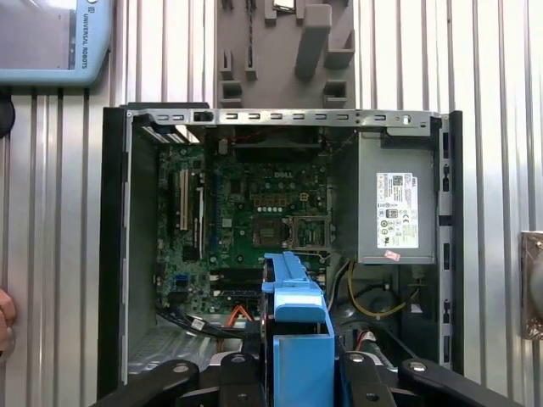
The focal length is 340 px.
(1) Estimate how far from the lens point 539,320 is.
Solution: Roughly 0.492 m from the viewpoint.
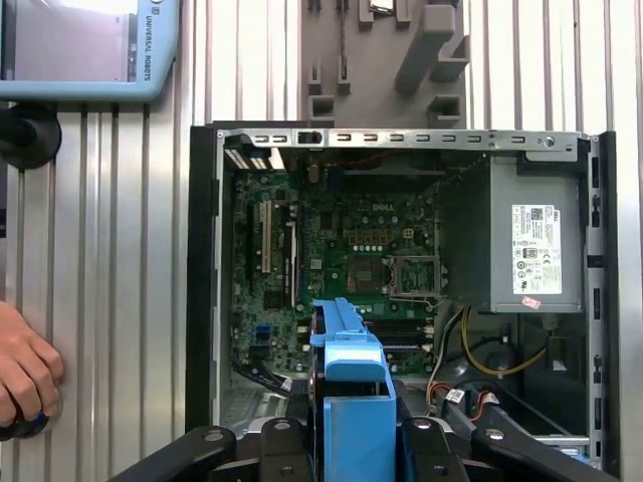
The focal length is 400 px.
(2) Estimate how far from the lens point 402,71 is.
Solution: Roughly 0.465 m from the viewpoint.
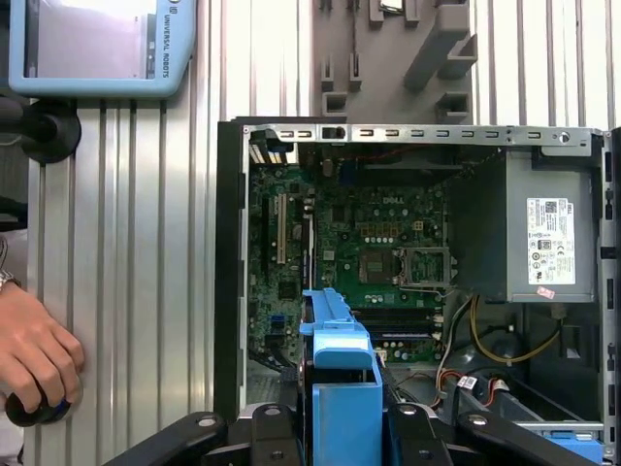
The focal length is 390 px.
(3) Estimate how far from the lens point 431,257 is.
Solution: Roughly 0.479 m from the viewpoint.
